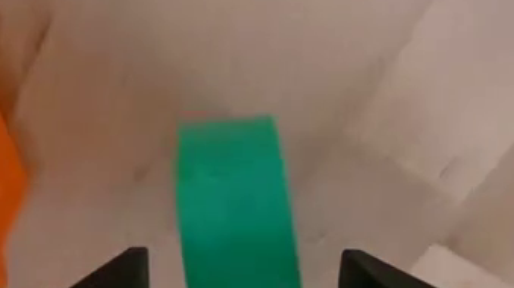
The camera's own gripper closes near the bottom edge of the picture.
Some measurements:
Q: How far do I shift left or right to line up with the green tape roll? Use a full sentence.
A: Seen from the wrist camera, the green tape roll is offset from the fingertips by 0.003 m to the left.
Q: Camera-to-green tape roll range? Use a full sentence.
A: Measured from the camera, the green tape roll is 0.102 m away.
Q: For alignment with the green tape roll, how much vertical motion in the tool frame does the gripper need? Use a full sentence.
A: In the gripper frame, the vertical correction needed to align with the green tape roll is 0.011 m up.
